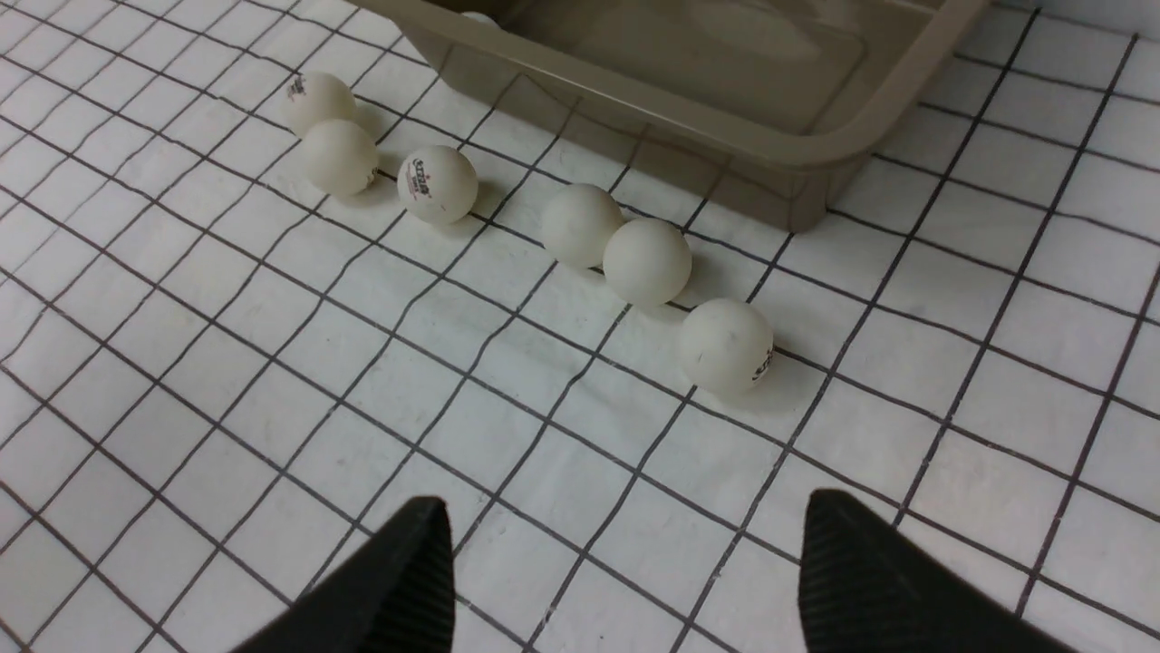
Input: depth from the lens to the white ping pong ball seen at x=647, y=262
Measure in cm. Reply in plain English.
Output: 28.9 cm.
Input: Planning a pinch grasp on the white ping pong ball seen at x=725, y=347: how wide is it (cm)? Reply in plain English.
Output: That'd be about 3.2 cm.
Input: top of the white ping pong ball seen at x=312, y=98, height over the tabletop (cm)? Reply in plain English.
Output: Its top is 2.0 cm up.
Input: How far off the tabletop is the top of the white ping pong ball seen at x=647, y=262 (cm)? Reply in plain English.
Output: Its top is 2.3 cm up.
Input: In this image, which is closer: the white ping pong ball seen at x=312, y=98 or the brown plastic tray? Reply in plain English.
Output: It looks like the brown plastic tray is nearer.
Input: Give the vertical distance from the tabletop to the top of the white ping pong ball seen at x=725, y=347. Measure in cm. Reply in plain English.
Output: Its top is 1.9 cm up.
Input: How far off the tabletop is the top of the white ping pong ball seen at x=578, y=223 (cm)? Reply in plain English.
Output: It reaches 2.1 cm.
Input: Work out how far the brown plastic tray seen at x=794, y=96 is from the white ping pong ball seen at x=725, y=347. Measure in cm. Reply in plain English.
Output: About 11.3 cm, straight-line.
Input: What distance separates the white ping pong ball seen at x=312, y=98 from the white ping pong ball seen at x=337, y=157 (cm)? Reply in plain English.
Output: Around 4.2 cm.
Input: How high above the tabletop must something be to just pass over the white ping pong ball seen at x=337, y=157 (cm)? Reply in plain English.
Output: It reaches 2.2 cm.
